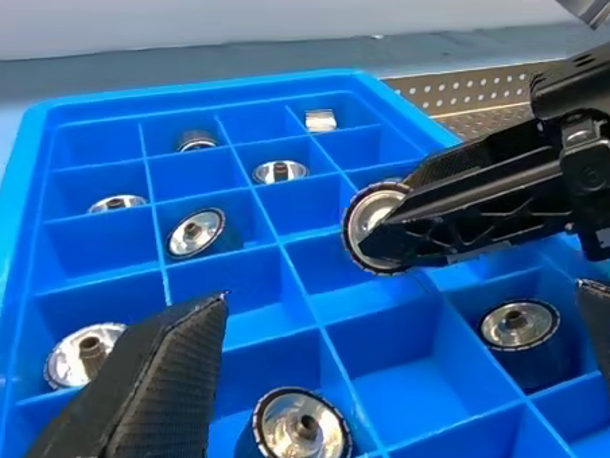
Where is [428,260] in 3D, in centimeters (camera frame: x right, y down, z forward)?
(4.5, 1.2, 18.9)

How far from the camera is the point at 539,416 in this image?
159 millimetres

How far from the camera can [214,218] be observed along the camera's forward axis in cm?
24.7

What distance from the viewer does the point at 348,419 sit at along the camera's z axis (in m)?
0.176

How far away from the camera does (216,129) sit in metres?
0.334

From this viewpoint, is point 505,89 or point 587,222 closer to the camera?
point 587,222

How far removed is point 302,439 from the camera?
16.8cm

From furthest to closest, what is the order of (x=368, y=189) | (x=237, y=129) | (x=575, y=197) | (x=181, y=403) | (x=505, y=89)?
(x=505, y=89)
(x=237, y=129)
(x=368, y=189)
(x=575, y=197)
(x=181, y=403)

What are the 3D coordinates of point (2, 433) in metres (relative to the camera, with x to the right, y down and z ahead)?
(-0.082, 0.055, 0.149)

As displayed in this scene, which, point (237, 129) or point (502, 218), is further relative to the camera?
point (237, 129)

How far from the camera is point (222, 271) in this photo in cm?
22.6

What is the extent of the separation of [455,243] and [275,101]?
0.649ft

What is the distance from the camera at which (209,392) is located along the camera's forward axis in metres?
0.094

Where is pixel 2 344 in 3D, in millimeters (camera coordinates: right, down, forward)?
(-91, 35, 165)

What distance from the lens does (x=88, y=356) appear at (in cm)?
18.3

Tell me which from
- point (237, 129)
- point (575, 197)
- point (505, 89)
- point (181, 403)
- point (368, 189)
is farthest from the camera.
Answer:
point (505, 89)

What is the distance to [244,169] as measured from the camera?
0.292 meters

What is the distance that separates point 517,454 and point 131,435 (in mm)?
150

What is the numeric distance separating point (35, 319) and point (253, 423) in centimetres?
8.7

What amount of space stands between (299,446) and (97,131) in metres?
0.224

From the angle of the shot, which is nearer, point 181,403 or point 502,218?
point 181,403

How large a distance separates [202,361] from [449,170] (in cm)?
12.7

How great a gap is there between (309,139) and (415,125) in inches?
2.43
